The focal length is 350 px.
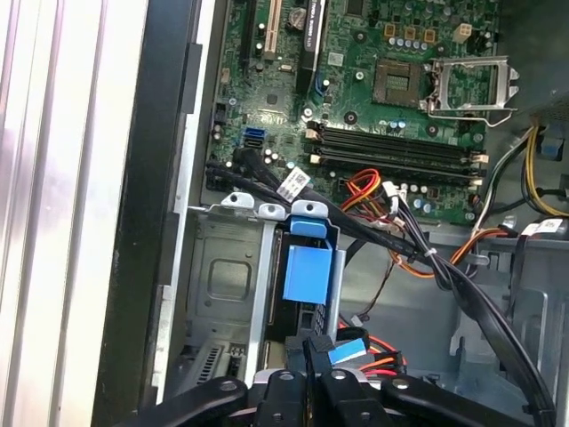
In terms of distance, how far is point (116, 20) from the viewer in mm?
324

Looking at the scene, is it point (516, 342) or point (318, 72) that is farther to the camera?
point (318, 72)

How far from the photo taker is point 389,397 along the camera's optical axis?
10.6 cm

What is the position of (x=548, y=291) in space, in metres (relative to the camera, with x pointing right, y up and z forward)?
(0.175, -0.049, 0.229)

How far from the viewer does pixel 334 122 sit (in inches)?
12.35

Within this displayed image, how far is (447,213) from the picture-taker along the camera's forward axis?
31.8 cm

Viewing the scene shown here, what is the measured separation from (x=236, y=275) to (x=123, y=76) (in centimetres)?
21.0

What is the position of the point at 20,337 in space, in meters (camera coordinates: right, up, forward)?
(-0.237, -0.108, 0.315)

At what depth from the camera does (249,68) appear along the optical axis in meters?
0.311

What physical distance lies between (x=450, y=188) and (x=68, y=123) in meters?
0.354

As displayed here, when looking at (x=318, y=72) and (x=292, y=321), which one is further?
(x=318, y=72)

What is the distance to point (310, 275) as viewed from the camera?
0.169 m

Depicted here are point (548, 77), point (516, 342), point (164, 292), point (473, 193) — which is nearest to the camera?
point (164, 292)

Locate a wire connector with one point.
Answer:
(347, 351)

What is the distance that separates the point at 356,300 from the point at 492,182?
16.3cm

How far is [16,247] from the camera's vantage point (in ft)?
1.038

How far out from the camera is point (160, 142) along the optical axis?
0.150 metres

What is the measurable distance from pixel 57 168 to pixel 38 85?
78mm
